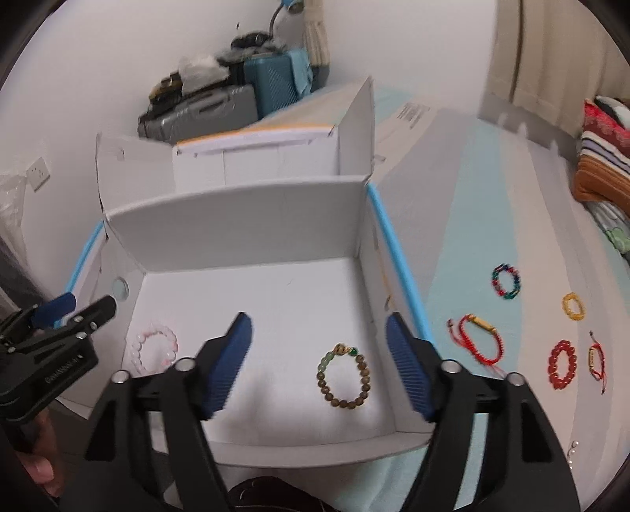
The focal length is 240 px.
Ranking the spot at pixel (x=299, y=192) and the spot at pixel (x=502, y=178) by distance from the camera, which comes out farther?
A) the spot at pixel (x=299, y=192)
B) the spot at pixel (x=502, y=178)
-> B
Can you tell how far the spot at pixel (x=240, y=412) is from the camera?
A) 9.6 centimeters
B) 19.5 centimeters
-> B
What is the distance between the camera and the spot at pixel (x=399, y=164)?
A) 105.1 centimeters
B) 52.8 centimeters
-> B
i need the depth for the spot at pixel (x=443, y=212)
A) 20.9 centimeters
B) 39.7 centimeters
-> B
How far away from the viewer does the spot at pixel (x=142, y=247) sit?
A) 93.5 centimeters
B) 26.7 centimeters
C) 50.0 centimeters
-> B
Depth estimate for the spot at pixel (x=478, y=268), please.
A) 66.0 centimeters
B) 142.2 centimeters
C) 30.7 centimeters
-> C
